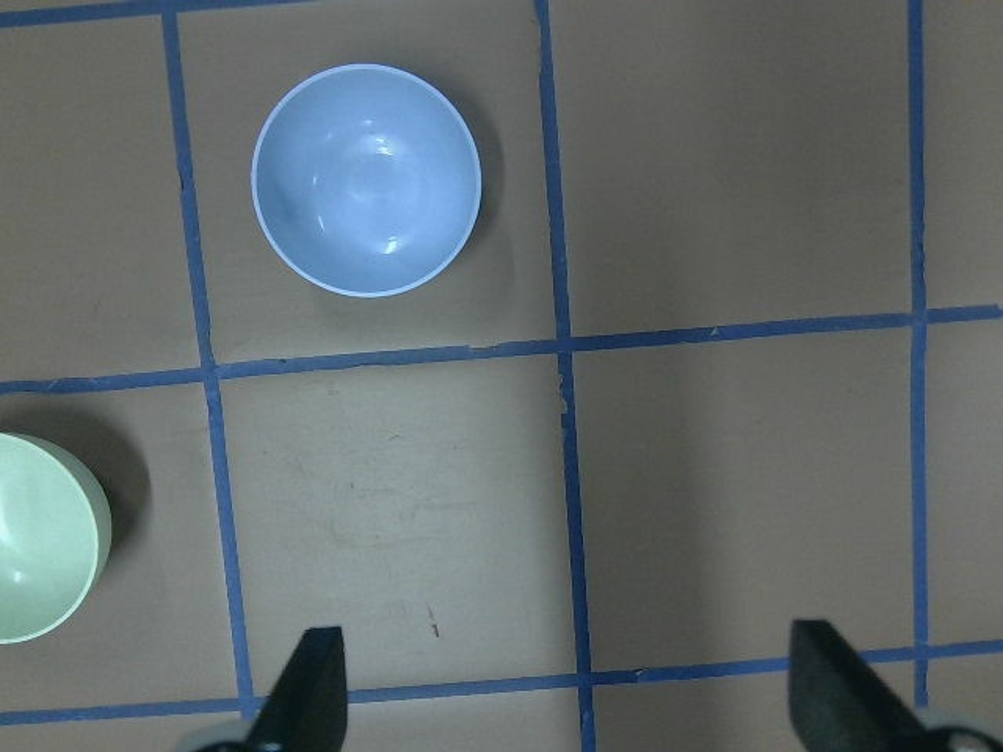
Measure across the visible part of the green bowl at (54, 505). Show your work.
True size ≈ 11.6 cm
Opposite edges: (55, 445), (55, 627)
Size in the image = 627 - 445 = 182 px
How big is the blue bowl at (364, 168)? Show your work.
True size ≈ 13.5 cm
Opposite edges: (365, 65), (365, 296)
Size in the image = 296 - 65 = 231 px
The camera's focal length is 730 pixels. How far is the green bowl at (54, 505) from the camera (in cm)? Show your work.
Distance from the camera = focal length × true size / size in the image = 730 × 11.6 / 182 = 46.5 cm
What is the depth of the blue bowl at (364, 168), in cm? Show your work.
Distance from the camera = focal length × true size / size in the image = 730 × 13.5 / 231 = 42.7 cm
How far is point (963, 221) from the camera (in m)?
0.49
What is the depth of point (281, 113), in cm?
42.7
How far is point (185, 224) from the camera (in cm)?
48.6
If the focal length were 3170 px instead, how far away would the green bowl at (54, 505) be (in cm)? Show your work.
Distance from the camera = focal length × true size / size in the image = 3170 × 11.6 / 182 = 202.0 cm
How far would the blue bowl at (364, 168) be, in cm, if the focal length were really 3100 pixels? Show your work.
Distance from the camera = focal length × true size / size in the image = 3100 × 13.5 / 231 = 181.2 cm
